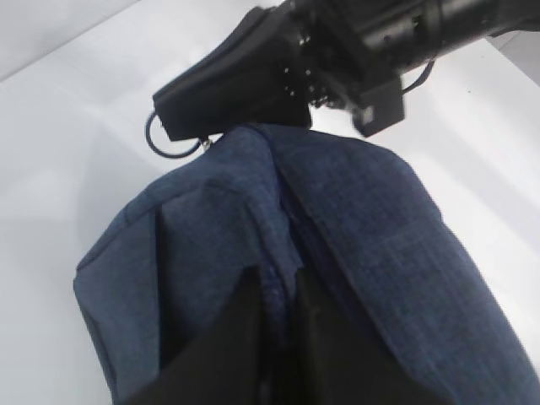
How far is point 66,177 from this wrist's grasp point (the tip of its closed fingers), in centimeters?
24.6

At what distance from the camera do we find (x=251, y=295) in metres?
0.10

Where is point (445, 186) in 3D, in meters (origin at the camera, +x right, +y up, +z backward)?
(0.191, 0.003, -0.453)

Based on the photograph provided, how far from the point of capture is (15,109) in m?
0.31

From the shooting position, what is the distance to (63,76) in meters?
0.34

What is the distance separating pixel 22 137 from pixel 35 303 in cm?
12.2

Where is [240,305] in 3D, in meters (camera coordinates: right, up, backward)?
(-0.007, -0.026, -0.092)

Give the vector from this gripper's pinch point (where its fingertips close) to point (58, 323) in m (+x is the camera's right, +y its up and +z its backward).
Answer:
(-0.139, -0.055, -0.150)

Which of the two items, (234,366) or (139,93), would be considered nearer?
(234,366)

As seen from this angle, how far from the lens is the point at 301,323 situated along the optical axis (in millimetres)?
88

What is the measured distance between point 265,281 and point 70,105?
0.29 m

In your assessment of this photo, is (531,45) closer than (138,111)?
No

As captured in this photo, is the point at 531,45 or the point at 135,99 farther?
the point at 531,45

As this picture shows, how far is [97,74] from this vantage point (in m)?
0.35

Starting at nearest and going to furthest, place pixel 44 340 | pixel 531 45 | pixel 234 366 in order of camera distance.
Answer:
pixel 234 366, pixel 44 340, pixel 531 45

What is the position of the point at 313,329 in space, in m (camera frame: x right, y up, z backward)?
(0.008, -0.028, -0.082)

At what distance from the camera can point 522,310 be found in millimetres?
419

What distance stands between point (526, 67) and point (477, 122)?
0.597 feet

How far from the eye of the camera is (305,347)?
0.08 metres

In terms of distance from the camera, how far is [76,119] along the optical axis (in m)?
0.33

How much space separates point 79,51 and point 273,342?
13.23 inches

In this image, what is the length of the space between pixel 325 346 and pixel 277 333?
0.065 feet

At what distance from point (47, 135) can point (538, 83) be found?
0.65 m

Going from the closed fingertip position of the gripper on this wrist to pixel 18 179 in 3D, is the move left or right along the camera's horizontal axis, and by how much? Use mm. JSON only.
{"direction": "left", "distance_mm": 180}

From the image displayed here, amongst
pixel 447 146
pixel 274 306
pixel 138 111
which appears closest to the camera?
pixel 274 306

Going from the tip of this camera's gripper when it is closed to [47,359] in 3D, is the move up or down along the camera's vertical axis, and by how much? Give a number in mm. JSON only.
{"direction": "down", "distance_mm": 74}

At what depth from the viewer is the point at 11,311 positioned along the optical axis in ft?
0.86
